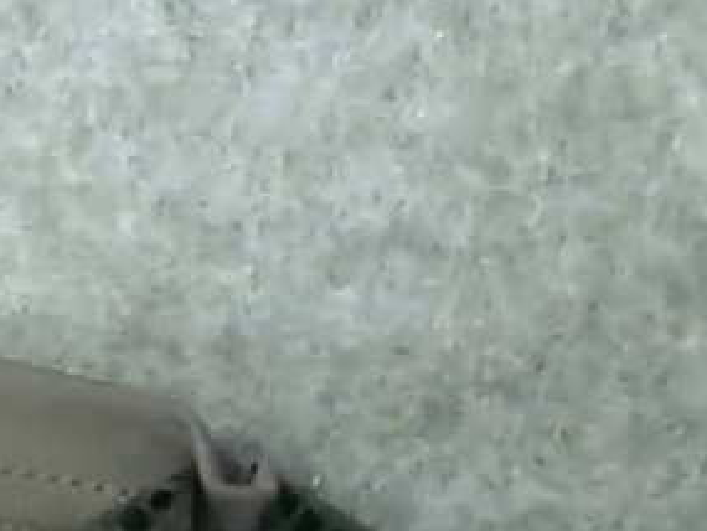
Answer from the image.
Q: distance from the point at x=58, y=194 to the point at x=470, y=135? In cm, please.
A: ~4.9 cm
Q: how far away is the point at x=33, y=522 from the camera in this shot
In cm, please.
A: ~13.0 cm
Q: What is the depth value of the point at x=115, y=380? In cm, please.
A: ~13.4 cm
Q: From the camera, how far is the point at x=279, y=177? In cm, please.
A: ~13.4 cm
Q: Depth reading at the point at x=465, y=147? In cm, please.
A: ~13.2 cm
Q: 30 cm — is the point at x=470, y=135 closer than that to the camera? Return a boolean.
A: true
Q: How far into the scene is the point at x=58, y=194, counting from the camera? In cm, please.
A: ~13.5 cm
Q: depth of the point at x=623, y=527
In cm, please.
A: ~13.0 cm
